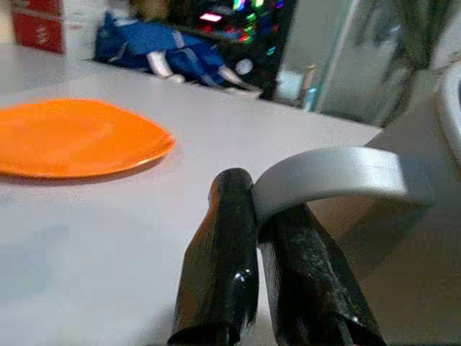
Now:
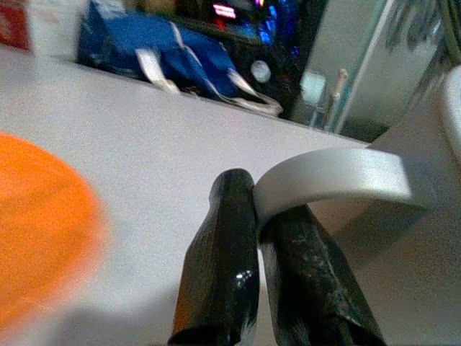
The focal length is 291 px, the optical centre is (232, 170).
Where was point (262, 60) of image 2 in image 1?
[246, 57]
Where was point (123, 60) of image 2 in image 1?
[134, 58]
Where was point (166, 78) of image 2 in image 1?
[170, 72]
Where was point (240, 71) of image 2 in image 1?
[229, 66]
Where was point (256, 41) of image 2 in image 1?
[240, 41]
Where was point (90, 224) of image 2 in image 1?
[157, 136]
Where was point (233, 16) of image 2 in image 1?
[219, 21]
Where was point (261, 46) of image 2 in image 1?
[244, 46]
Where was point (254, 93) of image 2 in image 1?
[241, 83]
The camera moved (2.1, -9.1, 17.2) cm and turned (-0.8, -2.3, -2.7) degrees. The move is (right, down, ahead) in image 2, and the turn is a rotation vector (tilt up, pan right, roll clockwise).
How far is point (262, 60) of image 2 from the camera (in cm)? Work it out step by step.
Same point in image 1: (246, 57)
Lens distortion: small
Without the rotation = (246, 57) rotated by (0.8, 2.3, 2.7) degrees = (263, 53)
Disparity in y = 53 - 60 = -7 px, too small to triangulate
Estimated depth ~ 82.4 cm
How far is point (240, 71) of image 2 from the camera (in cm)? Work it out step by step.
Same point in image 1: (229, 66)
Lens distortion: small
Without the rotation = (229, 66) rotated by (0.8, 2.3, 2.7) degrees = (246, 62)
Disparity in y = 62 - 71 = -9 px, too small to triangulate
Estimated depth ~ 83.9 cm
